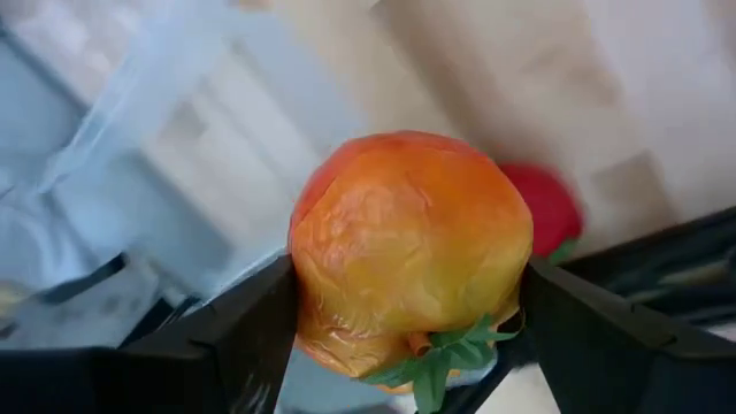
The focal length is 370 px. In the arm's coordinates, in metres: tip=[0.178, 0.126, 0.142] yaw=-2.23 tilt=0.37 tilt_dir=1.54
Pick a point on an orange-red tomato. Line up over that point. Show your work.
Orange-red tomato: pixel (409, 253)
Where the gripper would land: (409, 273)
Offset right in the image: about 0.002 m
Offset up in the image: about 0.019 m
Image right, in the arm's axes = (cos(yaw), sin(yaw)) = (cos(-2.23), sin(-2.23)) = (-0.612, -0.790)
Image up, in the arm's axes = (-sin(yaw), cos(yaw)) = (0.790, -0.612)
Move = offset right * image right + offset up * image up = 0.002 * (-0.612, -0.790) + 0.019 * (0.790, -0.612) = (0.014, -0.013) m
New position = tip + move = (0.178, 0.126) + (0.014, -0.013) = (0.192, 0.113) m
Length of the move = sqrt(0.014^2 + (-0.013)^2) = 0.019 m
Lined up before moving (within 0.02 m)? 0.019 < 0.02, so yes
